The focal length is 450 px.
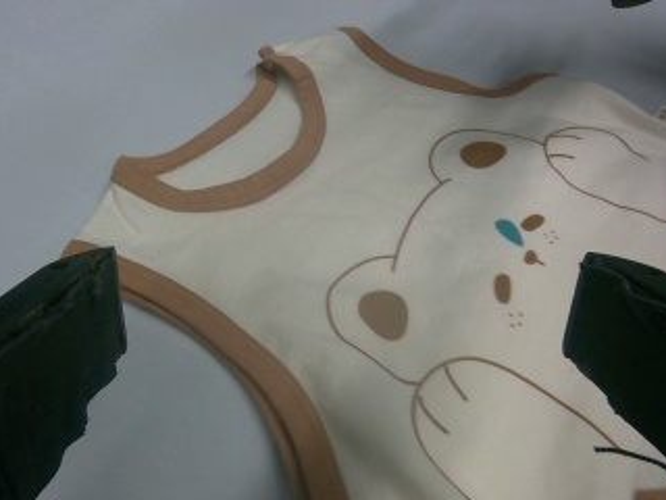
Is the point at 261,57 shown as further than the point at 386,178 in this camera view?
Yes

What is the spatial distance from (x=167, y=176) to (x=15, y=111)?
3.75 inches

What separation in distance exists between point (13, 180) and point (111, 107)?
63 millimetres

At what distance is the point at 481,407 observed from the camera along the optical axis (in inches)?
6.66

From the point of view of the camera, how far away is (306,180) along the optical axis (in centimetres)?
22.0

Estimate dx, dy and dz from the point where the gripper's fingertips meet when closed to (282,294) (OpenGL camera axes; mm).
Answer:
(-23, -11, -70)

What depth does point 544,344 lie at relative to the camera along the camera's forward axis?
0.186 m

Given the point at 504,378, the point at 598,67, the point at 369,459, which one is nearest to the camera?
the point at 369,459

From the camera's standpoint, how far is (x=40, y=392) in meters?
0.062

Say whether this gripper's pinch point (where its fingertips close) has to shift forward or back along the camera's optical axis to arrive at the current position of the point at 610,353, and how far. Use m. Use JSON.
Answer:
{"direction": "back", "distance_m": 0.032}

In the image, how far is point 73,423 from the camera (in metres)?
0.069

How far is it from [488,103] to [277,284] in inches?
6.71

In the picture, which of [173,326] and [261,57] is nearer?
[173,326]

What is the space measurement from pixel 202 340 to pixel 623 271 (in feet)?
0.448

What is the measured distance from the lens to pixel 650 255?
219 millimetres

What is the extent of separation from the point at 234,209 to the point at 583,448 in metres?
0.166

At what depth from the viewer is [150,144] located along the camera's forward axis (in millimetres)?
221

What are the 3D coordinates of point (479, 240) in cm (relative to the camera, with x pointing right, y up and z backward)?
(6.6, 0.4, -21.1)

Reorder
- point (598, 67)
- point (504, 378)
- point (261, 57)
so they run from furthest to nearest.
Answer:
1. point (598, 67)
2. point (261, 57)
3. point (504, 378)

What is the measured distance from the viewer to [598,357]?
0.276 ft

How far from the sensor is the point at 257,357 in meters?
0.167

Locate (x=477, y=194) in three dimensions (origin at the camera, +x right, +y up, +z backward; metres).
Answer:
(0.070, 0.027, -0.227)

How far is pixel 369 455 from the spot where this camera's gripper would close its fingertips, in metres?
0.075

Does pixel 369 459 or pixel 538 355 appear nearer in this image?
pixel 369 459

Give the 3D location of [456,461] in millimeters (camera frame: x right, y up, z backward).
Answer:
(42, -73, -158)

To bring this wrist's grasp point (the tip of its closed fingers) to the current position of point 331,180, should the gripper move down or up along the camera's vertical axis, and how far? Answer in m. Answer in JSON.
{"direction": "up", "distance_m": 0.042}

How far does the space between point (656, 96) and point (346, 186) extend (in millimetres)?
216
